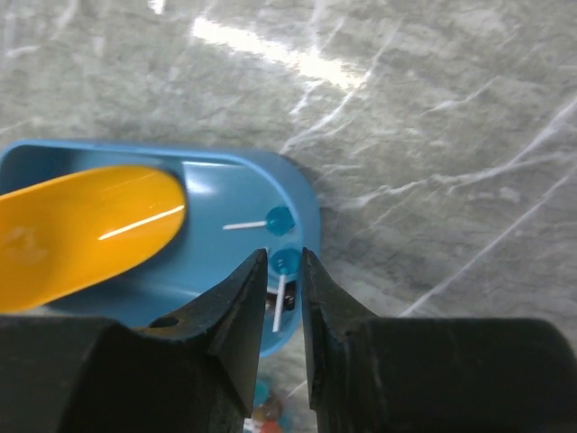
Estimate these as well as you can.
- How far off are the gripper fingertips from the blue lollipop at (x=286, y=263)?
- 3.9 cm.
